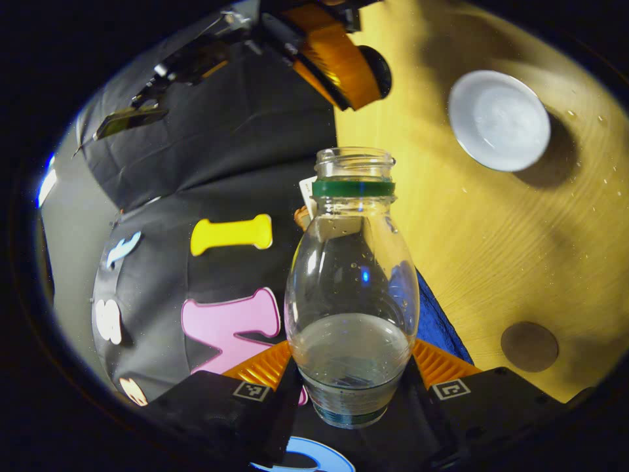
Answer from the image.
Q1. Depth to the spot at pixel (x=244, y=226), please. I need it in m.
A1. 0.649 meters

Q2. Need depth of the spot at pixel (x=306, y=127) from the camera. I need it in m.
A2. 0.703 meters

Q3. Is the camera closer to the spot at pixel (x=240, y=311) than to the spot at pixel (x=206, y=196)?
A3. Yes

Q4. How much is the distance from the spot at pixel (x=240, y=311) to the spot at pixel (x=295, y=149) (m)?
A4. 0.613 meters

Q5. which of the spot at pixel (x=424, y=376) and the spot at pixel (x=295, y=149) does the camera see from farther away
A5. The spot at pixel (x=295, y=149)

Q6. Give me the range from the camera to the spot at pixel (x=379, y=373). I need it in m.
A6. 0.073 meters

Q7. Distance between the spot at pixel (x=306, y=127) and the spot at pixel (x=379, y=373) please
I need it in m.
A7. 0.831 meters

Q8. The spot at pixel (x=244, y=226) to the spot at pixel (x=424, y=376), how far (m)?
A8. 0.653 meters

